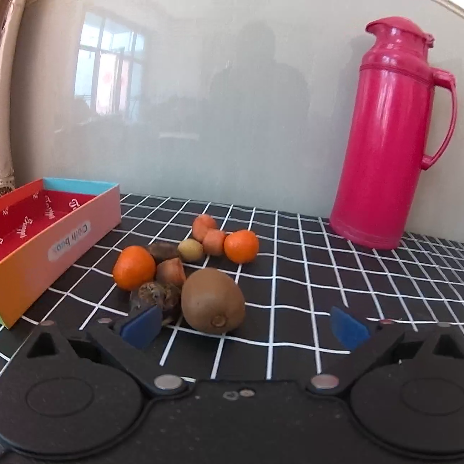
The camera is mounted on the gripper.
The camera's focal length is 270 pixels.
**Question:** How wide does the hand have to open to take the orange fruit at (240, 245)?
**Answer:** 1.6in

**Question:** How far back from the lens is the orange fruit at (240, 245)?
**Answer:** 11.4in

